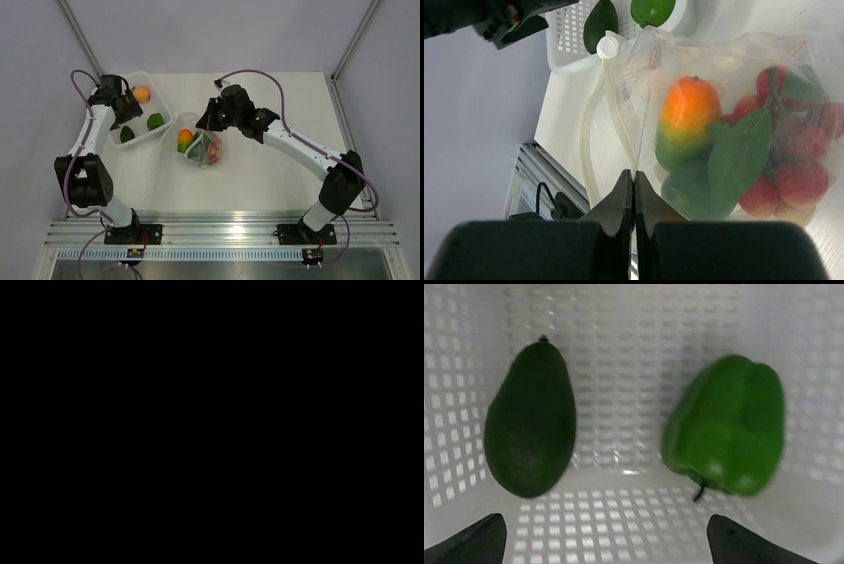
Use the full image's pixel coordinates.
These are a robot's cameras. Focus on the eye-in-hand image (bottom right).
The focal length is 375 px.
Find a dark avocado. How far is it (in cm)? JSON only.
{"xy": [529, 423], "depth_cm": 22.4}
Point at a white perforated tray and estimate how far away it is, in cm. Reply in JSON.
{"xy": [621, 522], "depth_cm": 25.4}
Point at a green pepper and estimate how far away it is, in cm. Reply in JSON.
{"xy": [724, 427], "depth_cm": 22.9}
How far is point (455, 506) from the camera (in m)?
0.23
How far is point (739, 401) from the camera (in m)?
0.23
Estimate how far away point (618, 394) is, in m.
0.28
